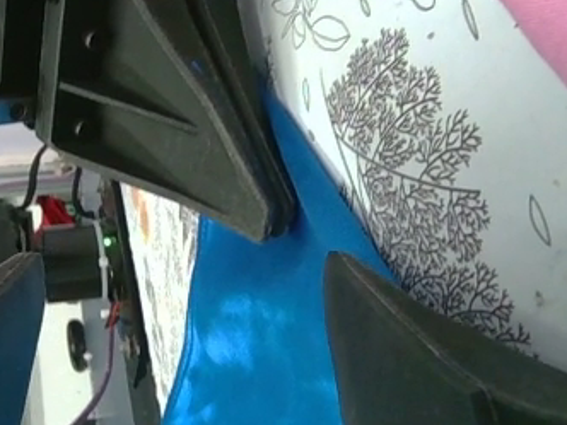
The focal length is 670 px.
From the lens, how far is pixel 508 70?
0.369 feet

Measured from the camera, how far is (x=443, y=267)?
13.4cm

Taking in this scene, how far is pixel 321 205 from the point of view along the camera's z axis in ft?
0.575

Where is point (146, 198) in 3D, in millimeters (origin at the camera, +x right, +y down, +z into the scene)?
(-87, -9, 418)

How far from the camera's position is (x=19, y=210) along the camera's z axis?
1.666 feet

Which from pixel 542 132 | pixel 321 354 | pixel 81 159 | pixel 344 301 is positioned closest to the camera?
pixel 542 132

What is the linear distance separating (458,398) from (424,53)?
7.4 cm

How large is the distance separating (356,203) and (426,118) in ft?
0.116

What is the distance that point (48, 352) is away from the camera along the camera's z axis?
2369 millimetres

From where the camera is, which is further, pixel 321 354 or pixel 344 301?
pixel 321 354

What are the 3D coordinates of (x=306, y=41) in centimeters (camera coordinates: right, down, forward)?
(0.6, -4.6, 18.1)

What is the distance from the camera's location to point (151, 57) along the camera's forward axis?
194mm

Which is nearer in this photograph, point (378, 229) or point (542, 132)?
point (542, 132)

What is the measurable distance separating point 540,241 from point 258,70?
0.415 ft

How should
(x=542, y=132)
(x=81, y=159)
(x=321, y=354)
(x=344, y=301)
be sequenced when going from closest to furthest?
(x=542, y=132) < (x=344, y=301) < (x=321, y=354) < (x=81, y=159)

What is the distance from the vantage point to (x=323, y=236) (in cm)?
17.6

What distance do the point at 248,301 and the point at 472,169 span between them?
0.120 metres

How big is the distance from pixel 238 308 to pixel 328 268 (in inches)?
3.50

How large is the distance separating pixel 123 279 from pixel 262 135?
0.351 metres

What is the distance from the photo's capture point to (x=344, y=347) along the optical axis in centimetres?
13.7

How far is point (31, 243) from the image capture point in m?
0.504

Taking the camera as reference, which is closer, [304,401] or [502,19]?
[502,19]

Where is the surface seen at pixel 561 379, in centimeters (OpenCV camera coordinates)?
(3.2, 1.9, 8.4)
